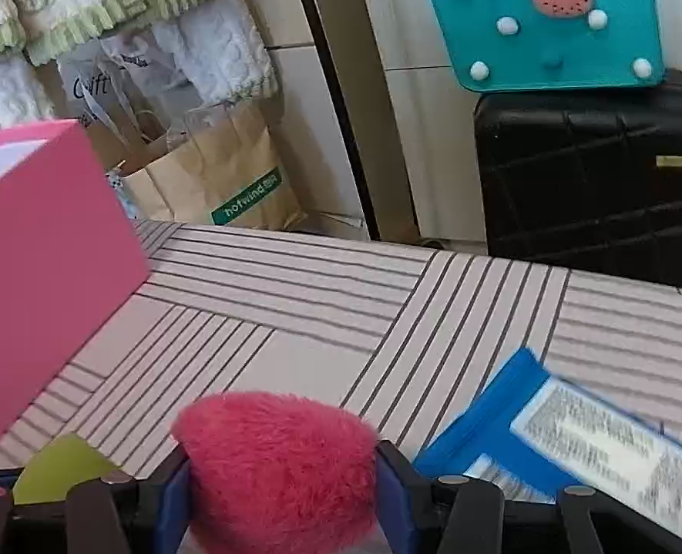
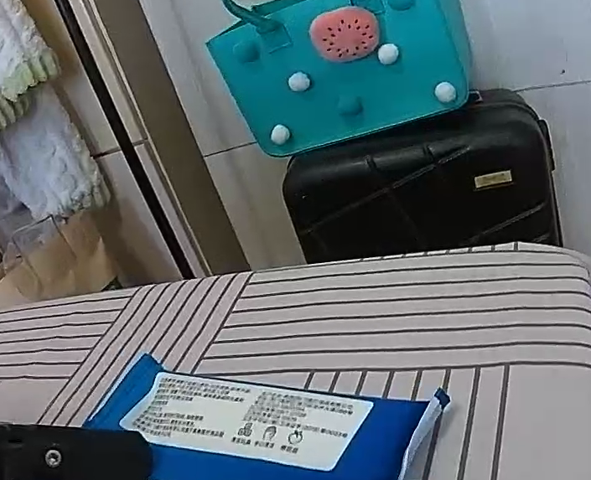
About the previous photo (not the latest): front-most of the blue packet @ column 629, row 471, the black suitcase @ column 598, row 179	The blue packet.
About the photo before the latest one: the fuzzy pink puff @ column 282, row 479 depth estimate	4.9 inches.
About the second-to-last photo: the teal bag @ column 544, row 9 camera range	24.5 inches.
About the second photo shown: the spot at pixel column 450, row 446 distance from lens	6.7 inches.
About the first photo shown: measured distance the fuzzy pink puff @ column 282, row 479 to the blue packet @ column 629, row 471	4.5 inches.
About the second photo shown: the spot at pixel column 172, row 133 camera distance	50.9 inches.
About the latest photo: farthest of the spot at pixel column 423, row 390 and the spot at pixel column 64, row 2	The spot at pixel column 64, row 2.
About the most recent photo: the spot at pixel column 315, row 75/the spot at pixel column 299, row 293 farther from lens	The spot at pixel column 315, row 75.
